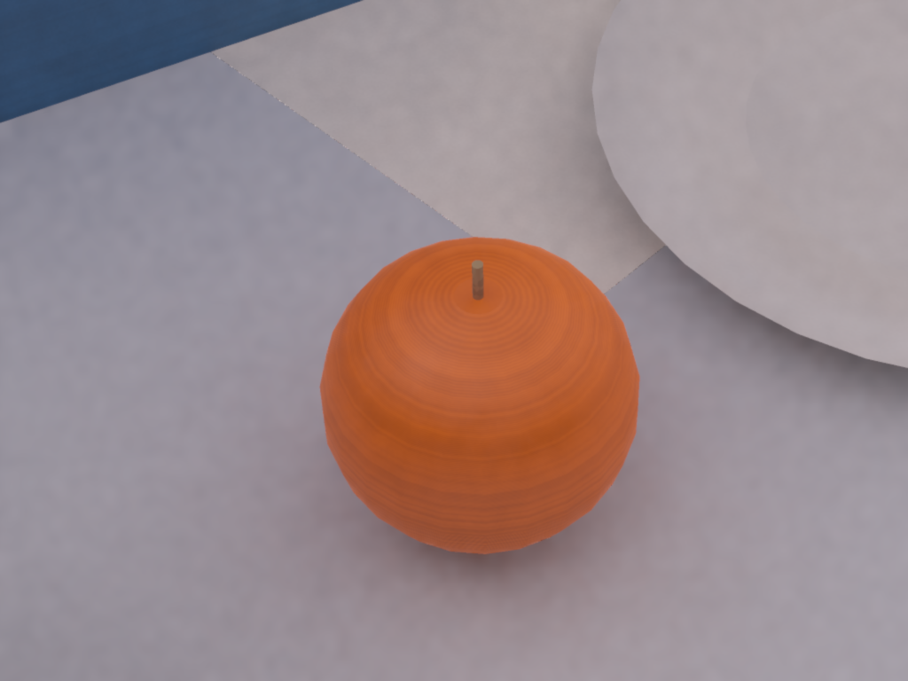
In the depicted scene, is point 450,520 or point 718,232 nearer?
point 450,520

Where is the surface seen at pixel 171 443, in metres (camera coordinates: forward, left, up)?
(0.471, 0.071, -0.026)

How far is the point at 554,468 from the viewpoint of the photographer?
406mm

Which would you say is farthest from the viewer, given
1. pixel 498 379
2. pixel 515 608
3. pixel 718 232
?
pixel 718 232

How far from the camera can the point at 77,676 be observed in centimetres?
42.8

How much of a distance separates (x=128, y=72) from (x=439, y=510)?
213 millimetres

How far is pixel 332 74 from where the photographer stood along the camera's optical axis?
561mm

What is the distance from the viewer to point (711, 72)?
54.5cm

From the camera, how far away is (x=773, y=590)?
439mm

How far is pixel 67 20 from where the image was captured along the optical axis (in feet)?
1.759

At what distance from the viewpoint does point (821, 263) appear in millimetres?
493

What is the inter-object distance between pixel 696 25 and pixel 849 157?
64mm

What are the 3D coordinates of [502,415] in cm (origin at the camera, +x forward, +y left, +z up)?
(39.9, -1.0, -1.6)

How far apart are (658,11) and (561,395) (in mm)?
191

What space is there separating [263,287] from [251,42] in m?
0.102

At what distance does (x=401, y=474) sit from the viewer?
40.7 centimetres

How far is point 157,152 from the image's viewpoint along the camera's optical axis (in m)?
0.541

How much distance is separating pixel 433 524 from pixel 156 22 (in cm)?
21.0

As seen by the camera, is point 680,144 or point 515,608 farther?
point 680,144

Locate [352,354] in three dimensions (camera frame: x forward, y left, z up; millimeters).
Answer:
(414, 23, -3)

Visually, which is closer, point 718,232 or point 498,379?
point 498,379

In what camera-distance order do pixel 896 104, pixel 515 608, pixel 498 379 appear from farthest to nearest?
1. pixel 896 104
2. pixel 515 608
3. pixel 498 379

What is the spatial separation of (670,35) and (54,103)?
0.603 ft
